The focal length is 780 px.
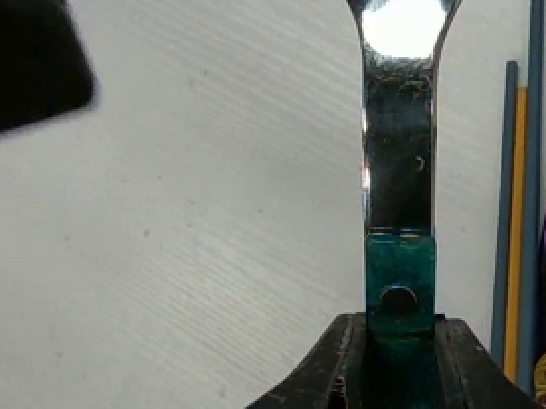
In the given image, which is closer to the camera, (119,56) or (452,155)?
(452,155)

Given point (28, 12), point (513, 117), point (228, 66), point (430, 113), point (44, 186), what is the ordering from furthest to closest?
point (44, 186) > point (228, 66) > point (513, 117) > point (430, 113) > point (28, 12)

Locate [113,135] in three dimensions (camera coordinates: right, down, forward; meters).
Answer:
(-0.067, -0.029, 0.349)

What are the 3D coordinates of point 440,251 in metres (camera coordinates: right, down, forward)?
(0.066, 0.019, 0.302)

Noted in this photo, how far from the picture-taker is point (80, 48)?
0.281 ft

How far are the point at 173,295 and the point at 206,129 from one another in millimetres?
73

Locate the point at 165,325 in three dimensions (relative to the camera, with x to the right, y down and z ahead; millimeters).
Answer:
(-46, 52, 348)

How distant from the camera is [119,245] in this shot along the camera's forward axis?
0.353 meters

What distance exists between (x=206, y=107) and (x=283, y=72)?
0.037 metres

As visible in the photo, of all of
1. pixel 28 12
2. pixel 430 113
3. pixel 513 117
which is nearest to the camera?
pixel 28 12

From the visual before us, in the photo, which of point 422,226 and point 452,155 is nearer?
point 422,226

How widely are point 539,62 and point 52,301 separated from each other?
23.6cm

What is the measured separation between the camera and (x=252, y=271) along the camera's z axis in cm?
33.1

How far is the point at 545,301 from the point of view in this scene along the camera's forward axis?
28.6 centimetres

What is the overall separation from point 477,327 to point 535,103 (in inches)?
3.53

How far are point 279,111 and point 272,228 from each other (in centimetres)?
4.8

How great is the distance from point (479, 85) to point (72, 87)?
9.03 inches

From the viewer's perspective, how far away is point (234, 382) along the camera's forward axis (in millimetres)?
339

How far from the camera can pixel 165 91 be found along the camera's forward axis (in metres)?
0.339

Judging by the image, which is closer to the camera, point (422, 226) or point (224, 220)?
point (422, 226)

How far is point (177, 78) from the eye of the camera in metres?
0.336

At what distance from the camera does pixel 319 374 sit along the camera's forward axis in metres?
0.107

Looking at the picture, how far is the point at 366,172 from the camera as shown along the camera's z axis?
0.406 ft
